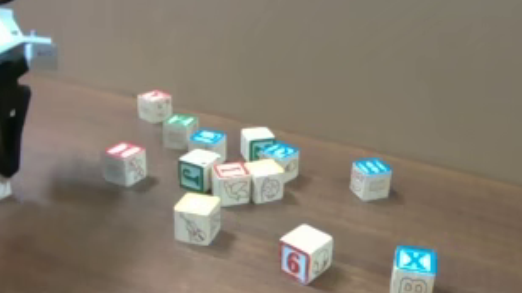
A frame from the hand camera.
Prompt: need width of the cube @ (305, 243)
A: 1.6 in
B: 0.8 in
Response: A: 1.6 in

